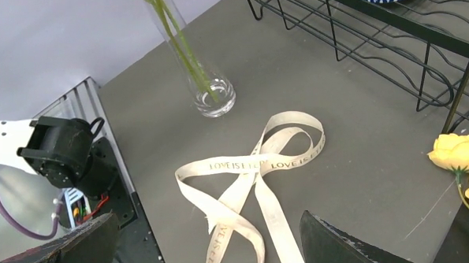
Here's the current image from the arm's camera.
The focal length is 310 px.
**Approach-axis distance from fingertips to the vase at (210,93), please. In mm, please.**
327

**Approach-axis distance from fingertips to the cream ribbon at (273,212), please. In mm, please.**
144

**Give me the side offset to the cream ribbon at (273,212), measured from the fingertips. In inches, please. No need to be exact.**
right: 3

